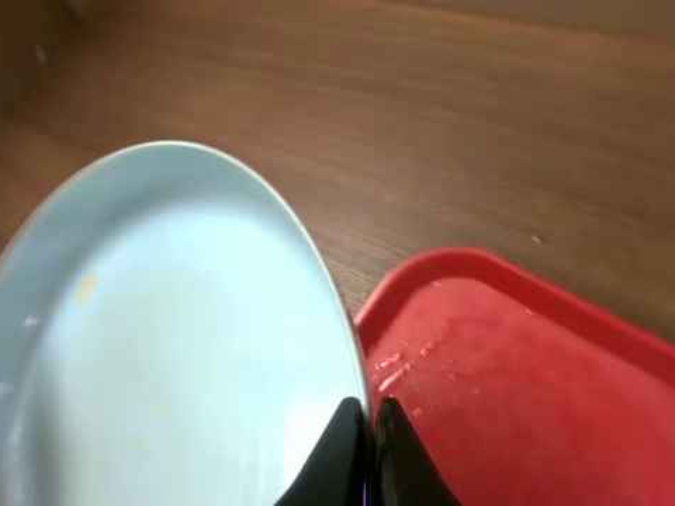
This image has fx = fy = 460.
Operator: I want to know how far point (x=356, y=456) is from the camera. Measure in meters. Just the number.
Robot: 0.070
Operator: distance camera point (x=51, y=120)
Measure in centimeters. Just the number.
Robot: 51.6
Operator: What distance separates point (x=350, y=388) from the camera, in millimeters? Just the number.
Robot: 104
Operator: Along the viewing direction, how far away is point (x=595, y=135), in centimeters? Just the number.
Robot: 28.8
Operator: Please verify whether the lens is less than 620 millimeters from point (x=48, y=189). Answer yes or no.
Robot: Yes.
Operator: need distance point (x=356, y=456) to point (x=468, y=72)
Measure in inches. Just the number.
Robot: 13.5
